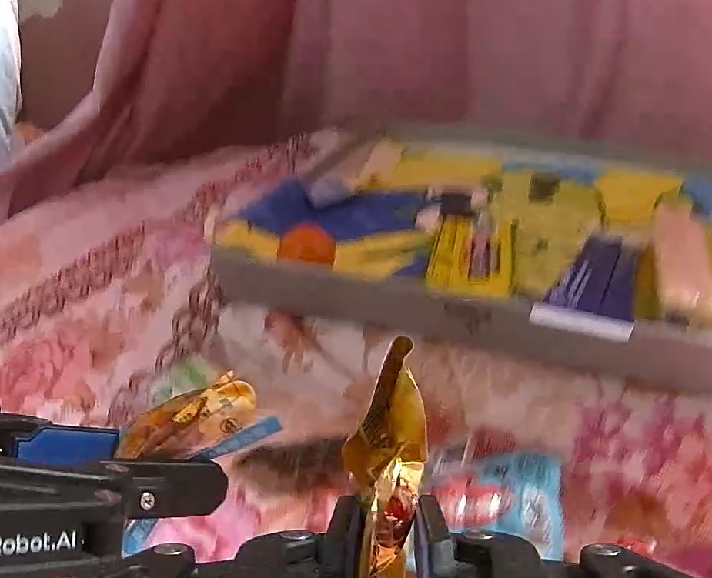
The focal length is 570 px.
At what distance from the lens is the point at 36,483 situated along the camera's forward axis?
115 mm

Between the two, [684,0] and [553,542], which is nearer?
[553,542]

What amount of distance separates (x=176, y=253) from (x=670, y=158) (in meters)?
0.406

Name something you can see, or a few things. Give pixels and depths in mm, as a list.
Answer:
- light blue packet [505,497]: 240 mm
- pale bar [686,265]: 284 mm
- yellow bar [474,254]: 348 mm
- dark strip [297,455]: 294 mm
- gold foil snack packet [389,451]: 135 mm
- dark blue bar [597,285]: 278 mm

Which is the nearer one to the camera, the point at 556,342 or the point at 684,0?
the point at 556,342

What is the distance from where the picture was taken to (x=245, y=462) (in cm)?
29.6

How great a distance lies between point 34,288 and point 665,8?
2.190ft

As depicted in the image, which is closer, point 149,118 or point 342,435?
point 342,435

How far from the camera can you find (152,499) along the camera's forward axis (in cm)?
15.2

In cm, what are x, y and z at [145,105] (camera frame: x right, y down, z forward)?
(-25.4, -22.9, 64.5)

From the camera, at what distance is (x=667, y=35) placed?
1.648 ft

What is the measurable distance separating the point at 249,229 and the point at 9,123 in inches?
18.77

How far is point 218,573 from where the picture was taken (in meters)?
0.081

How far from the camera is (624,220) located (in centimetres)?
39.9

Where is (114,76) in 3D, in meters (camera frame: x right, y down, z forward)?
(-0.255, -0.232, 0.545)

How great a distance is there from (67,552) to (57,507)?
0.036 ft

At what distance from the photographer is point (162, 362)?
368 millimetres

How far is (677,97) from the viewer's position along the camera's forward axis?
20.96 inches
